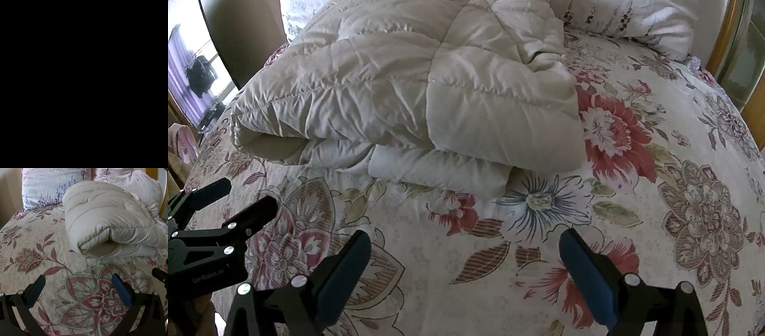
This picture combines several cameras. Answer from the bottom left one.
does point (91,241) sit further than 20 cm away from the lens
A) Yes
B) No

B) No

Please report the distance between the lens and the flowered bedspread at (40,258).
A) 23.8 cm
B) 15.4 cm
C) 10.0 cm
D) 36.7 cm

B) 15.4 cm

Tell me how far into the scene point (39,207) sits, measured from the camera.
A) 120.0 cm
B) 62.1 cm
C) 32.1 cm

C) 32.1 cm

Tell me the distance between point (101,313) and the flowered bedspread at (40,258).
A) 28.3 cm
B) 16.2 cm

B) 16.2 cm

